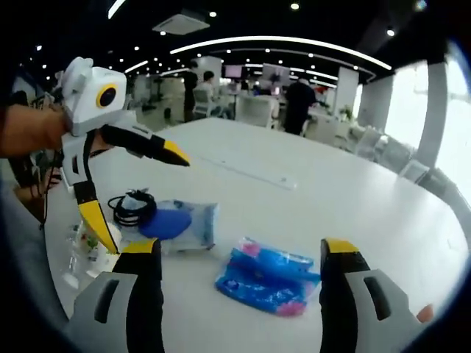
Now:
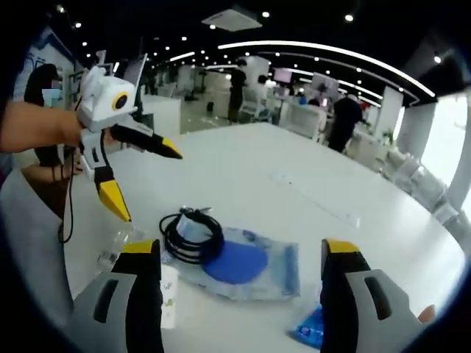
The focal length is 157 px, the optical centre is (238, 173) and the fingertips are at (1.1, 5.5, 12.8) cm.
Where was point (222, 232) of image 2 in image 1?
[155, 203]
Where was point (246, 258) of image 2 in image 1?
[173, 220]
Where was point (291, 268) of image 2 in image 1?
[208, 223]
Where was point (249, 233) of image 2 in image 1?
[178, 202]
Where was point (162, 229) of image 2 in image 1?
[111, 206]
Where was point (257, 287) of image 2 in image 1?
[180, 241]
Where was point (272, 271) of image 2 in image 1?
[194, 227]
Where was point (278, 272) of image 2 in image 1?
[198, 227]
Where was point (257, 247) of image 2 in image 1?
[184, 211]
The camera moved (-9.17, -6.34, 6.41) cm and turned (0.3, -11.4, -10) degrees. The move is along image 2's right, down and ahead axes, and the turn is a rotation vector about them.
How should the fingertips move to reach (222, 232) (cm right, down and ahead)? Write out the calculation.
Same point in image 1: (155, 203)
Lens distortion: large, but it has little effect on this depth
With the camera's turn undone = (155, 203) rotated by (-0.3, 11.4, 10) degrees = (188, 190)
Shift in y = 190 - 232 = -42 px
Pixels from centre = 190 - 173 = 17 px
Depth = (focal length × move down - pixels from centre × move ahead) / shift = (157 × (-6.34) - 17 × 6.41) / (-42) = (-995.38 - 108.97) / (-42) = -1104.35 / (-42) = 26.3 cm
Right of the camera ≈ -2.9 cm
Down from the camera ≈ 10.4 cm
Offset = (right, down, depth) - fingertips = (-2.9, 10.4, 26.3) - (1.1, 5.5, 12.8) = (-4.0, 4.9, 13.5) cm
Between the fingers? no
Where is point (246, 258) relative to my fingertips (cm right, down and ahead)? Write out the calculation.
Same point in image 1: (173, 220)
Lens distortion: too large to triangulate
Estimated depth ≈ 21.7 cm
Right of the camera ≈ 1.1 cm
Down from the camera ≈ 13.1 cm
Offset = (right, down, depth) - fingertips = (1.1, 13.1, 21.7) - (1.1, 5.5, 12.8) = (0.0, 7.6, 8.9) cm
Between the fingers? no
